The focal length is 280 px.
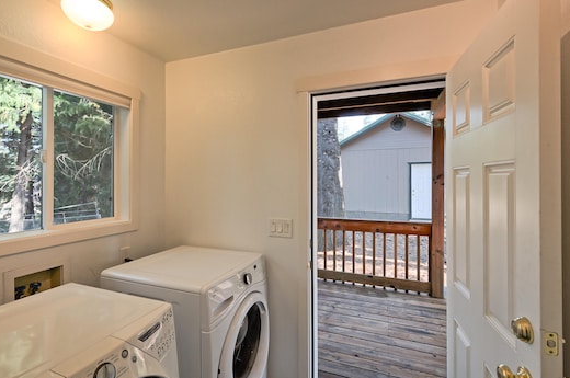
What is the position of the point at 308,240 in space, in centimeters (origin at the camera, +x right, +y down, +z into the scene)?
(14, 33, 183)

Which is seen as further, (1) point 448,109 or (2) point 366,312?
(2) point 366,312

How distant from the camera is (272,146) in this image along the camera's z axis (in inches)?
74.1

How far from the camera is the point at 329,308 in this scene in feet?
10.5

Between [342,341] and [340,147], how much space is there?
15.0 ft

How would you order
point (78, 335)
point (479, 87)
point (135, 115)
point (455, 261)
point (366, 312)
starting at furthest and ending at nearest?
point (366, 312) → point (135, 115) → point (455, 261) → point (479, 87) → point (78, 335)

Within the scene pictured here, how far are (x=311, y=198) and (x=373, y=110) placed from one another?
195 centimetres

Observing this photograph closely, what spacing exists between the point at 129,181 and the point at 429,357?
2661 millimetres

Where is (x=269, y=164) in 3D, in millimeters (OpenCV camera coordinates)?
(-116, -166, 1896)

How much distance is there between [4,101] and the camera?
4.28 feet

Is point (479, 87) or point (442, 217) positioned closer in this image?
point (479, 87)

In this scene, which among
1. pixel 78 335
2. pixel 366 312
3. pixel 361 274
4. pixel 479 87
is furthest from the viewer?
pixel 361 274

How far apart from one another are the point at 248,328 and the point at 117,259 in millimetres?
954

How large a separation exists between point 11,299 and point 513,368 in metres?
1.95

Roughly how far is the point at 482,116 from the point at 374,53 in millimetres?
827

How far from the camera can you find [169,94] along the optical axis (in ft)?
7.08

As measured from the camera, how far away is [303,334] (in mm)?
1831

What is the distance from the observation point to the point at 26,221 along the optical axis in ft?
4.67

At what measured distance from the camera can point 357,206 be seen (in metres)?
6.59

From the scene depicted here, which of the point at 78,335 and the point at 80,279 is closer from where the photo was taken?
the point at 78,335

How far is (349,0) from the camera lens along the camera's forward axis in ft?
4.75

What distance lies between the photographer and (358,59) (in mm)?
1676

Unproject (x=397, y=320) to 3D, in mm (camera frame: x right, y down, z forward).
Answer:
(1115, 1317, 2950)
